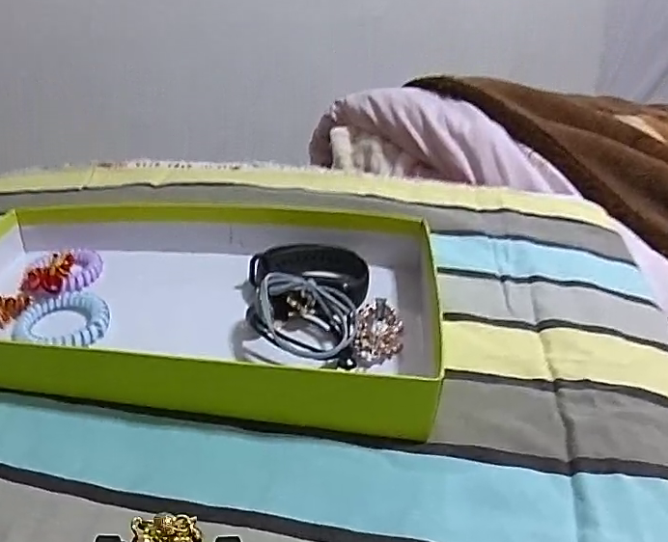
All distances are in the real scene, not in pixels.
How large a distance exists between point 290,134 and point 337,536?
4.483ft

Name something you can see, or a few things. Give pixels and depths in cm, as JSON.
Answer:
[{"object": "lime-green box", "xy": [167, 391], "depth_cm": 24.3}]

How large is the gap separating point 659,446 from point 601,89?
1860mm

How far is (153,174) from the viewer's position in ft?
1.676

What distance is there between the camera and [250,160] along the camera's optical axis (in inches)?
58.33

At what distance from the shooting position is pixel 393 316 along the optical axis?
31.4 cm

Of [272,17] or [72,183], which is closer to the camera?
[72,183]

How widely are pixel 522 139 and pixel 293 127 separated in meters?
0.894

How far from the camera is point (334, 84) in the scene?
1472mm

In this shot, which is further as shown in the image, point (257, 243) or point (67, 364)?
point (257, 243)

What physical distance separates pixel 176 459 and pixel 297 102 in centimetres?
132.9

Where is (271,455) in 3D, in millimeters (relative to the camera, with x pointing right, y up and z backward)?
(-24, -75, -234)

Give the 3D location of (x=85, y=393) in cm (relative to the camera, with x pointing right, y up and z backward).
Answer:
(-11.3, -5.5, -25.0)

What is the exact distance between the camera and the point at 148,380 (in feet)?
0.793

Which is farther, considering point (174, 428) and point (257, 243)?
point (257, 243)

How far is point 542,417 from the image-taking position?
26.2 centimetres

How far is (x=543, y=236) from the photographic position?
426mm

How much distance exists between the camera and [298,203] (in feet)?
1.489
